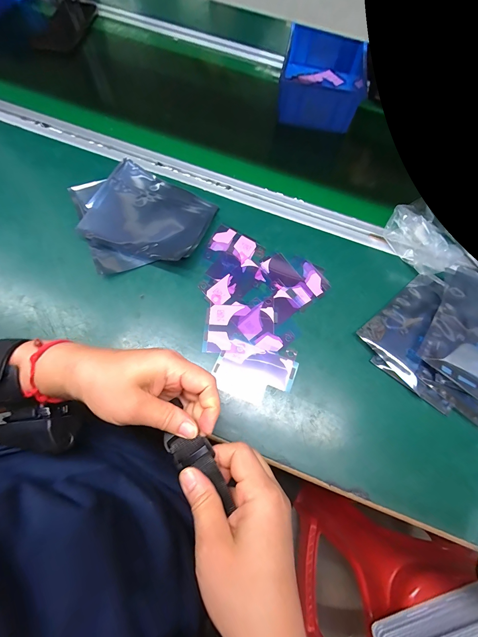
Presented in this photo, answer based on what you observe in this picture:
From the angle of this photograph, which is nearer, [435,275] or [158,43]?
[435,275]

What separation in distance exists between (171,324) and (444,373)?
0.306 metres

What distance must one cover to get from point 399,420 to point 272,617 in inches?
8.40

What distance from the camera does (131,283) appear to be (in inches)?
12.56

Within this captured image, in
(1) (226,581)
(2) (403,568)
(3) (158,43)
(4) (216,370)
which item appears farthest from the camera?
(3) (158,43)

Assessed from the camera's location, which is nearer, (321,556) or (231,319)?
(231,319)

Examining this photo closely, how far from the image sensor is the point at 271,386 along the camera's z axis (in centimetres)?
28.8

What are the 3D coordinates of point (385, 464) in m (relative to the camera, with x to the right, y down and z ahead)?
(0.149, 0.148, 0.267)

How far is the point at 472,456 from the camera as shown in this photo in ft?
0.894

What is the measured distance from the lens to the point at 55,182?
357mm

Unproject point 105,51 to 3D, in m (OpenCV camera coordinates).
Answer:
(-0.284, -0.568, 0.559)

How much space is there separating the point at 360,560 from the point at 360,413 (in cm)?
51.0

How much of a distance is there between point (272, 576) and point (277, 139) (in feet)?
1.919

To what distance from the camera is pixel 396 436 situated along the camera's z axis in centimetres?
27.8

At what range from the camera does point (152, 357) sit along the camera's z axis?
0.683ft

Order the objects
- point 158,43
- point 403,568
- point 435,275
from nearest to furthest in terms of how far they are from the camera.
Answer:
1. point 435,275
2. point 403,568
3. point 158,43

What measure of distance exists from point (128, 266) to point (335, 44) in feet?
1.828

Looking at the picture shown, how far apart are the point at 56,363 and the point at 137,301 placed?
126mm

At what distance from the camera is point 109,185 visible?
1.152ft

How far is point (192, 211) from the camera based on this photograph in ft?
1.149

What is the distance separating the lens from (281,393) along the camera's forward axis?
0.286 metres

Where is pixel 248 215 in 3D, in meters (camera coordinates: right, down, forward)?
(0.013, -0.144, 0.368)

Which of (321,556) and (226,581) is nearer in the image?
(226,581)
